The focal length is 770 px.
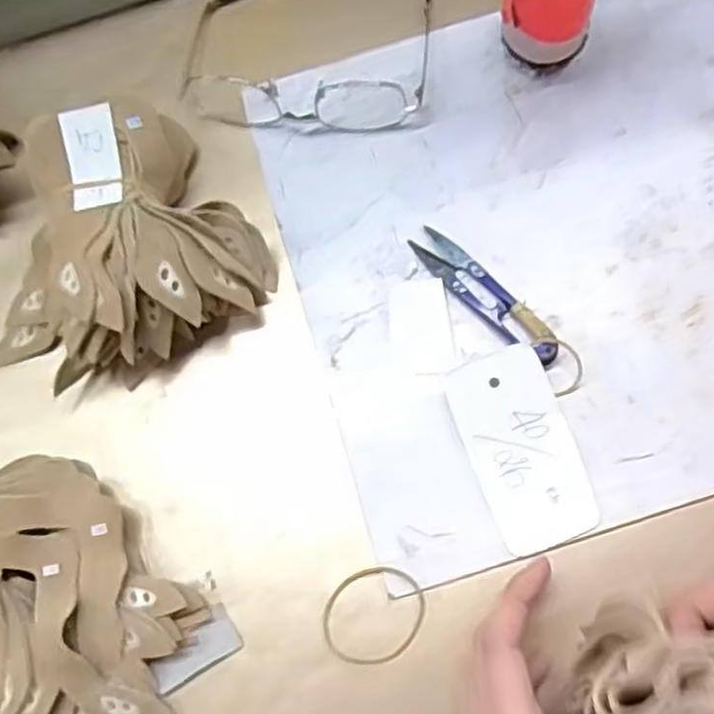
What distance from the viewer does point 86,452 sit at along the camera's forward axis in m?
0.42

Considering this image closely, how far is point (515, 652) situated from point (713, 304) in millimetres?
219

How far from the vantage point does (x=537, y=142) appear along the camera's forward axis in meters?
0.44

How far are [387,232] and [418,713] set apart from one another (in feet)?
0.83

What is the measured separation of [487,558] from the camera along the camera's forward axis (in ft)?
1.23

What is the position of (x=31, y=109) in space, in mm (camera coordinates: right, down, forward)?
(-178, -135, 472)

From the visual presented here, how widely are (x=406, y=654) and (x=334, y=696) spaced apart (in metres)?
0.04

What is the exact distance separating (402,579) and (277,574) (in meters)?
0.06

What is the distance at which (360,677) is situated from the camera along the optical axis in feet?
1.21

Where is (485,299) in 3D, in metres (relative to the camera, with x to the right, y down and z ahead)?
(0.070, -0.031, 0.413)

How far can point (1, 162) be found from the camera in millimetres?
474

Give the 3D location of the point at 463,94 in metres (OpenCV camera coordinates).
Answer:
(0.062, -0.148, 0.452)

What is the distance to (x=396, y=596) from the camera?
1.241ft

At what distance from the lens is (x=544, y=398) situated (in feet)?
1.29

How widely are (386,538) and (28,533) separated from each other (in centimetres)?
17.7

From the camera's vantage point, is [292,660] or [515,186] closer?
[292,660]

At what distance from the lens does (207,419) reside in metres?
0.42

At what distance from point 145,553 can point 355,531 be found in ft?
0.35

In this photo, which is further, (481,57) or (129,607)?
(481,57)

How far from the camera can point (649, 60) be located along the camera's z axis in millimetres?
439

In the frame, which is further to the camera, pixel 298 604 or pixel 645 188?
pixel 645 188
